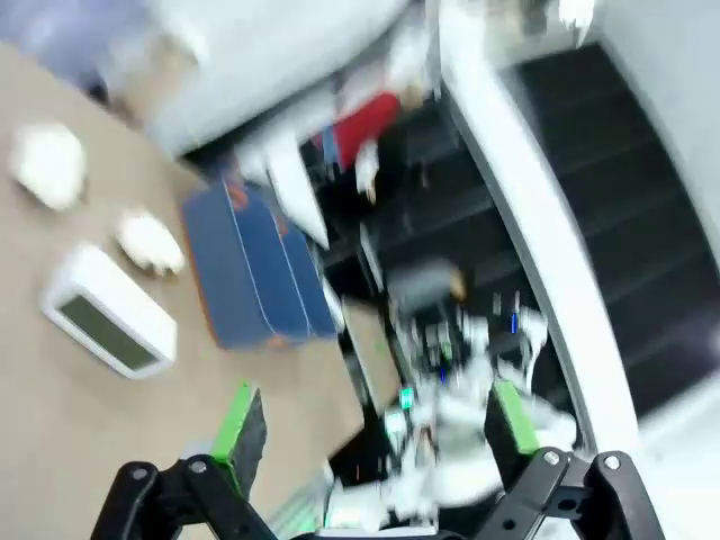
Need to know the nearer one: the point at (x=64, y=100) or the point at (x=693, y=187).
The point at (x=64, y=100) is nearer the lens.
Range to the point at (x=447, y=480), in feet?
Roughly 3.1 ft from the viewpoint.
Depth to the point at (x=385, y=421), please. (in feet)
Somewhere near 6.9 ft.
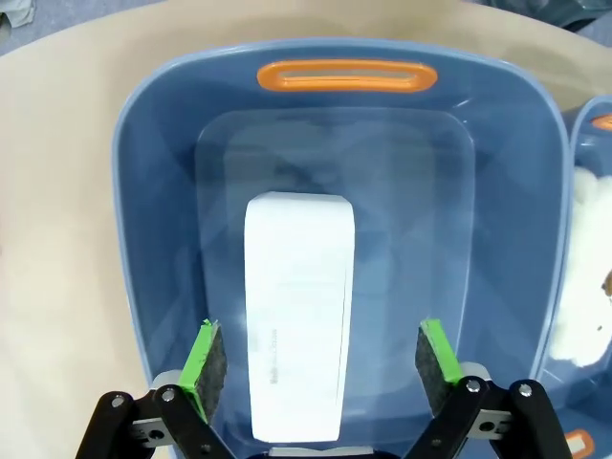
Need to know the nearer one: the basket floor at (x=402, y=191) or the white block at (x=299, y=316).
The white block is nearer the lens.
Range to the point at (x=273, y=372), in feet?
Roughly 0.5 ft from the viewpoint.
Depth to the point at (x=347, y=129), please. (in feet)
Somewhere near 0.7 ft.
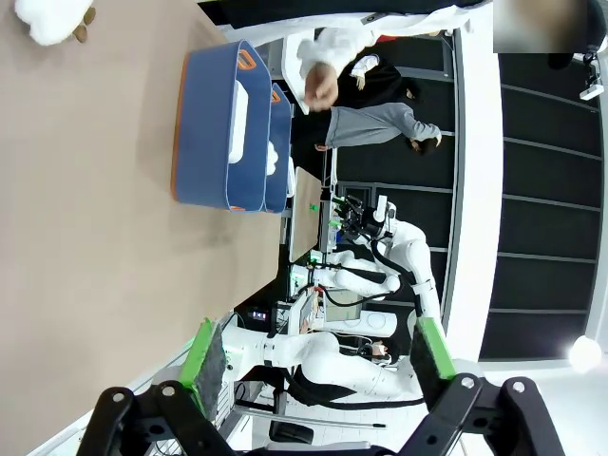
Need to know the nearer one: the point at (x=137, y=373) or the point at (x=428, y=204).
The point at (x=137, y=373) is nearer the lens.
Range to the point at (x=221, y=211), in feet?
Roughly 2.3 ft from the viewpoint.
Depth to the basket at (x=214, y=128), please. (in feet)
Somewhere near 1.5 ft.
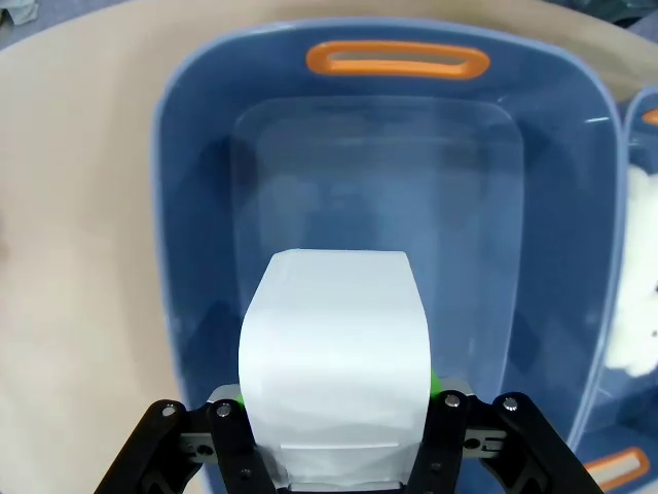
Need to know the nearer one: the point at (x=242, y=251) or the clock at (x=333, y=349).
The clock at (x=333, y=349) is nearer the lens.
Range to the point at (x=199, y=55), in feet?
Roughly 0.4 ft from the viewpoint.
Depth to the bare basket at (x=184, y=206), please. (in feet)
Somewhere near 0.5 ft.
